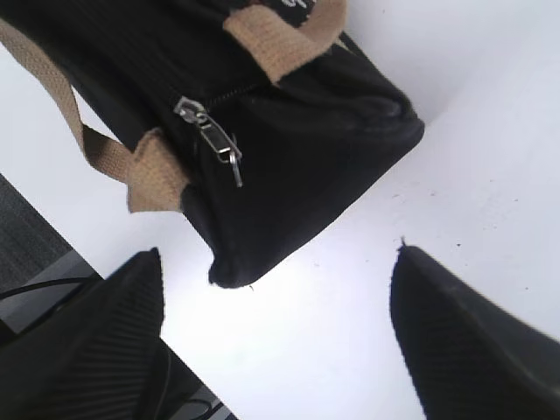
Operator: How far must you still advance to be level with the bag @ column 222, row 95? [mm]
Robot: That'd be 76 millimeters.
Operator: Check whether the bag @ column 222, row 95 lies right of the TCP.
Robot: No
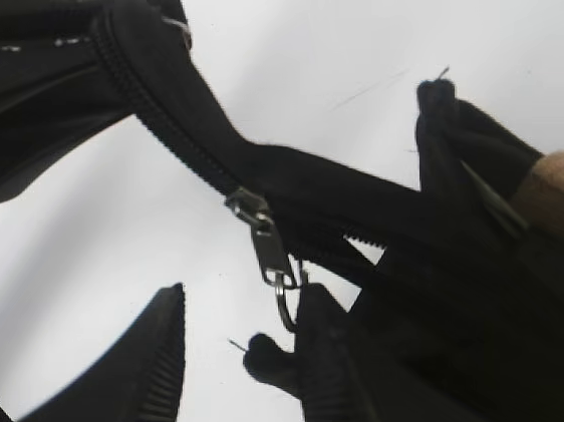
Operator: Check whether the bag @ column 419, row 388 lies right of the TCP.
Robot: Yes
